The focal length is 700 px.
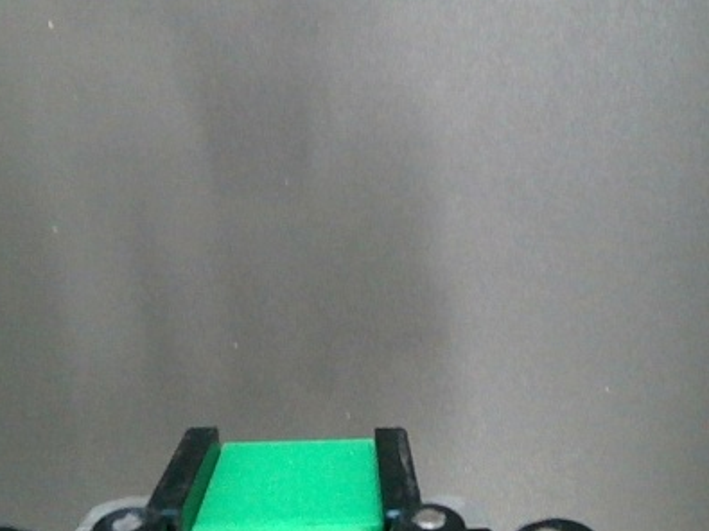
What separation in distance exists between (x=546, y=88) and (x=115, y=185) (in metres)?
0.161

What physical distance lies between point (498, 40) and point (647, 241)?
0.090 meters

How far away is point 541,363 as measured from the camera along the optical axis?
0.876ft

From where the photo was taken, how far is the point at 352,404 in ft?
0.910

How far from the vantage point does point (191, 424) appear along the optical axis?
285 mm

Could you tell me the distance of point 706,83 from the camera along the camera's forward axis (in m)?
0.234

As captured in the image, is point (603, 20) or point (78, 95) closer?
point (603, 20)

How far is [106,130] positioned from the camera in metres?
0.254

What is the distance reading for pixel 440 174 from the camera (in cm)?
25.0

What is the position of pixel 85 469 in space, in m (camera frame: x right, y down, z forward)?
(-0.114, 0.086, 0.295)

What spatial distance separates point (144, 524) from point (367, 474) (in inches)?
1.75

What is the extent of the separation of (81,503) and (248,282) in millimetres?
127

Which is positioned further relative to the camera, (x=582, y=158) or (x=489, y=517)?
(x=489, y=517)

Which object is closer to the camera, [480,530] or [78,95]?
[480,530]

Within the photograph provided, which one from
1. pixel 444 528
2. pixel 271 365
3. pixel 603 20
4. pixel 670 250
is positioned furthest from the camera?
pixel 271 365

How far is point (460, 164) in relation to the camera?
0.815ft

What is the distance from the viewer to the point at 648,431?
271 mm

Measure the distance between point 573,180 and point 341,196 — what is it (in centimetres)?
8.3

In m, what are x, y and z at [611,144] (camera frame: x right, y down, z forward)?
(0.090, -0.042, 0.242)

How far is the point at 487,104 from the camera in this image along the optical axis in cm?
24.2

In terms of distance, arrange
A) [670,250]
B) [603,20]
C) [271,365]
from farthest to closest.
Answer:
[271,365] → [670,250] → [603,20]

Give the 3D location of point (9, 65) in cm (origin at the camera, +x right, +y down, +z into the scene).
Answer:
(-12.7, -7.4, 25.0)

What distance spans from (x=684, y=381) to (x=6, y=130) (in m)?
0.273
